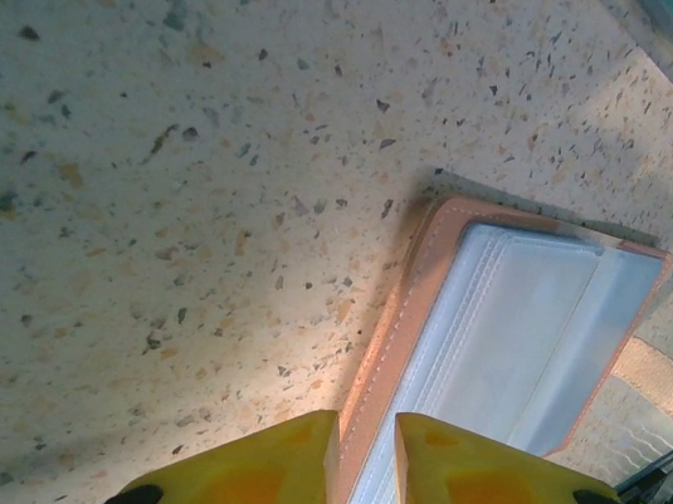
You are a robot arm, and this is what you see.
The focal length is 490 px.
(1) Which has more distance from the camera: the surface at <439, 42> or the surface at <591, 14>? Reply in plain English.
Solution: The more distant is the surface at <591, 14>.
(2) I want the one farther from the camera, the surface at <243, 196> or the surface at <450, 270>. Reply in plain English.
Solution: Farther: the surface at <450, 270>
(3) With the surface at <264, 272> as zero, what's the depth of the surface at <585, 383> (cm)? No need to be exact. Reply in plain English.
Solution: 11 cm behind.
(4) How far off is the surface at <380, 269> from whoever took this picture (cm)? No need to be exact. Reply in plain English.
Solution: The camera is 11 cm from the surface at <380, 269>.
